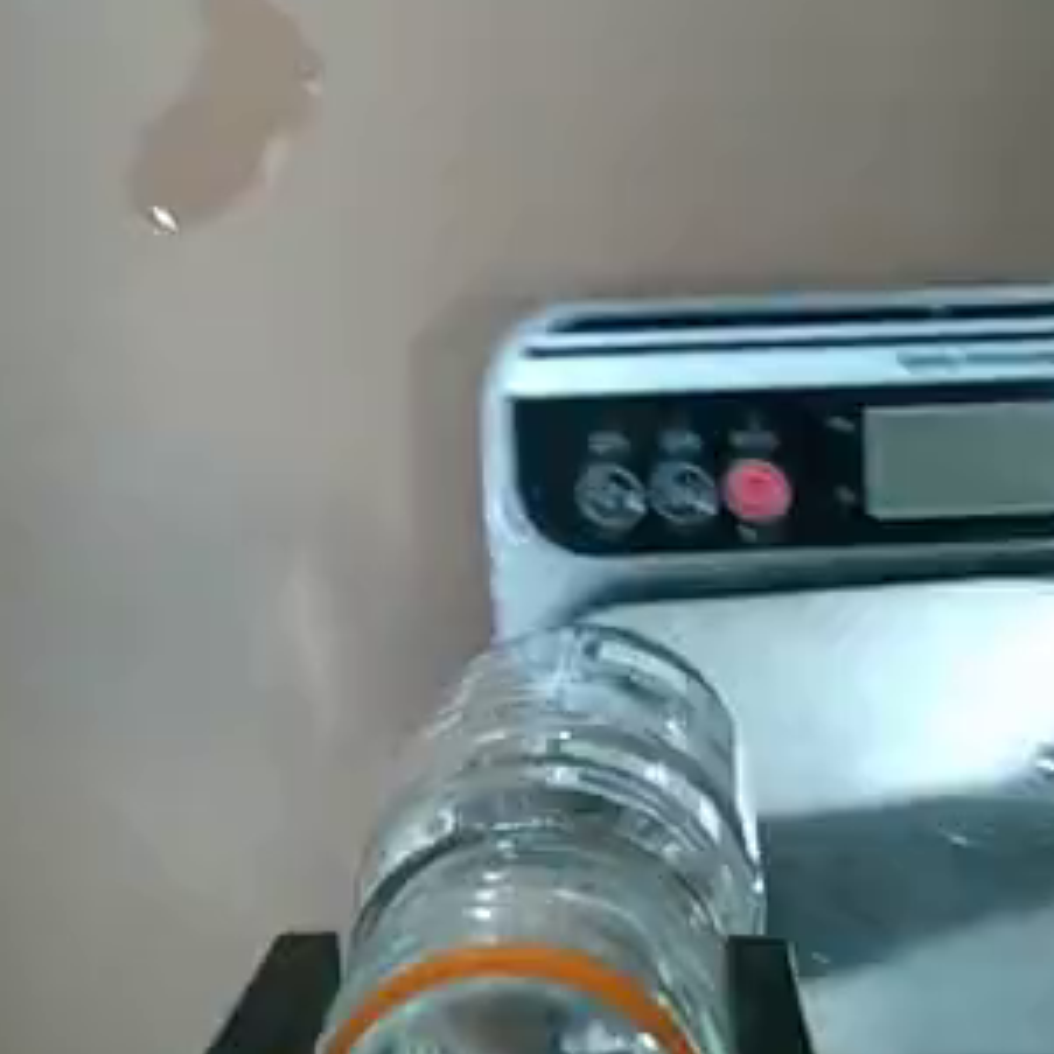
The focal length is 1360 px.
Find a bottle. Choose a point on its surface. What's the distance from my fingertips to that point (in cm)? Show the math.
Where the fingertips would meet: at (536, 1003), depth ≈ 15.6 cm
Bottle: at (551, 859), depth ≈ 14.3 cm
Ahead = object depth - fingertip depth = 14.3 - 15.6 = -1.3 cm
Right of the fingertips ≈ 0.2 cm
Down from the fingertips ≈ -1.9 cm
Total distance = √(ahead² + right² + down²) = √((-1.3)² + 0.2² + (-1.9)²) = 2.3 cm
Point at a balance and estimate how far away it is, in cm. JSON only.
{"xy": [1024, 786], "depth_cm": 27.6}
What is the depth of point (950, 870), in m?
0.277
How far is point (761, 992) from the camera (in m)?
0.136
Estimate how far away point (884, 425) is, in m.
0.268
